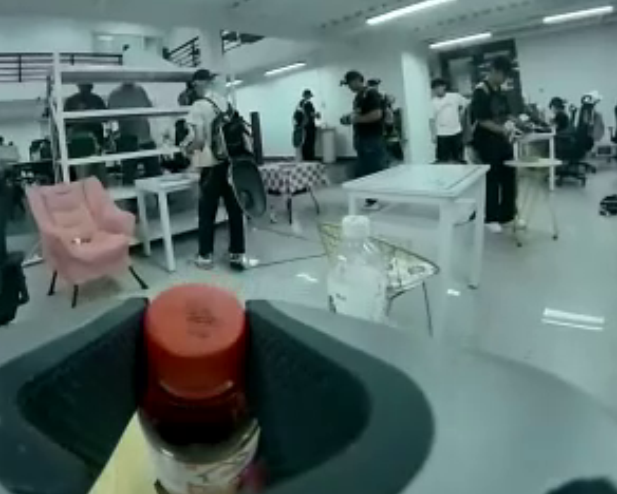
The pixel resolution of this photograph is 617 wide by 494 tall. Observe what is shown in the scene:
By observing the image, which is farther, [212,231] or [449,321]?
[212,231]

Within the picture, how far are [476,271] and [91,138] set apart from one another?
321.1 centimetres

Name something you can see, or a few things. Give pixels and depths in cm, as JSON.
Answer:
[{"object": "white table", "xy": [440, 184], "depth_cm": 163.7}]

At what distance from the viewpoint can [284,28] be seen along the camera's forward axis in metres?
4.125

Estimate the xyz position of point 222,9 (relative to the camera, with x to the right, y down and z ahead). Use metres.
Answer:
(-0.961, -3.140, 3.368)

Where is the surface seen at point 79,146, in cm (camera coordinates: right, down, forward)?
(-199.6, -80.4, 221.5)

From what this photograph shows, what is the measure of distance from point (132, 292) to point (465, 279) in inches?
94.22

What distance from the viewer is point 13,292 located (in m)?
1.168

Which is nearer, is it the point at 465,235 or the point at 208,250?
the point at 208,250

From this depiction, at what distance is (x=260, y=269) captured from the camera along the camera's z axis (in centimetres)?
267.5

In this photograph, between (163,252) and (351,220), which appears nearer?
(351,220)

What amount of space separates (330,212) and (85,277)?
2.972m

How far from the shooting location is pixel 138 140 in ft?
9.352

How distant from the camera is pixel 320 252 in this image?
300.3cm

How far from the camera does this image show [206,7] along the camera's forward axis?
3.191 m

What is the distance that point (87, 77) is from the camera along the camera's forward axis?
216.3cm

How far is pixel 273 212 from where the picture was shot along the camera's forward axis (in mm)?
4083

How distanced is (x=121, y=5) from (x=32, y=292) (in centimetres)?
324.2
